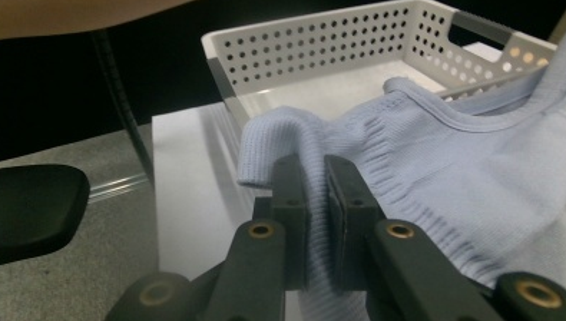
**Question:** depth of the spot at pixel column 328, row 60
**Answer:** Roughly 41.1 cm from the viewpoint.

**Question:** Report the depth value at the spot at pixel column 164, row 250.
**Answer:** About 24.4 cm from the camera.

**Question:** Compare the depth of the spot at pixel column 189, row 27 and the spot at pixel column 356, row 219; which is closer to the camera?
**Answer:** That's the spot at pixel column 356, row 219.

**Question:** Tell me the distance from the viewpoint to the spot at pixel column 219, row 198.
**Answer:** The spot at pixel column 219, row 198 sits about 27.9 cm away.

**Question:** the depth at the spot at pixel column 19, row 275?
**Answer:** Maybe 103.8 cm.

**Question:** Estimate how far from the lens the spot at pixel column 5, row 72 is.
**Answer:** 110.9 cm from the camera.

**Question:** What's the length of the vector from the spot at pixel column 164, row 250 to the spot at pixel column 19, row 275?
**Answer:** Roughly 116.6 cm.

